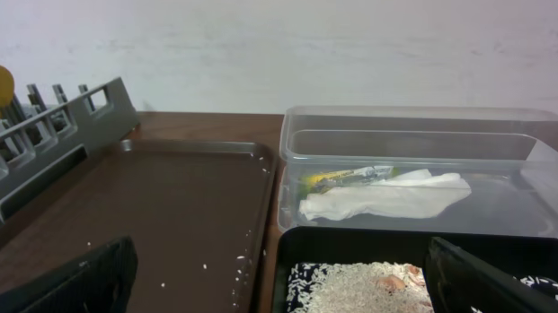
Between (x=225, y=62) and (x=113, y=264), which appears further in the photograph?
(x=225, y=62)

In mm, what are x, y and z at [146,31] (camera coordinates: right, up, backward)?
(-261, 247, -570)

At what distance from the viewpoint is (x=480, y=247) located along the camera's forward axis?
0.896 feet

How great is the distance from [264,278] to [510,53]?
57.2 centimetres

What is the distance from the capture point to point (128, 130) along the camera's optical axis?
1.843 feet

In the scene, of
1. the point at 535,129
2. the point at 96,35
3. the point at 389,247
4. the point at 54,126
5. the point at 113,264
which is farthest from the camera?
the point at 96,35

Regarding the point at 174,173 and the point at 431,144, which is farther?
the point at 174,173

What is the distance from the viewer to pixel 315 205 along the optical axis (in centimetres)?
33.6

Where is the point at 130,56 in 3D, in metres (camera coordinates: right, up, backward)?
(-0.307, 0.207, -0.597)

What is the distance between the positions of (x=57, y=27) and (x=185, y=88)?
28.4cm

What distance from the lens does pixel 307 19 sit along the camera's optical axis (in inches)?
20.76

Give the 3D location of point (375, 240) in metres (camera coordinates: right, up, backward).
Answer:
(0.092, -0.081, -0.280)

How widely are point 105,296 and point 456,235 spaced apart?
29.2cm

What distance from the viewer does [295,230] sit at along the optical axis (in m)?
0.28

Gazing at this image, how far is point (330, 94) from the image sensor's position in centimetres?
58.7

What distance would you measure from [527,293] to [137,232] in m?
0.35

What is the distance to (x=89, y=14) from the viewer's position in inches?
22.32

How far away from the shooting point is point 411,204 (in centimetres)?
33.4

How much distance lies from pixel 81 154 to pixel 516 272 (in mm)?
570

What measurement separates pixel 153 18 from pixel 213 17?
0.396 feet

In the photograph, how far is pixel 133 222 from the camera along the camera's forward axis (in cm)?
34.3

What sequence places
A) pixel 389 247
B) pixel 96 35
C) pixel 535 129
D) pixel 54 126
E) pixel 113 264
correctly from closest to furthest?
1. pixel 113 264
2. pixel 389 247
3. pixel 535 129
4. pixel 54 126
5. pixel 96 35
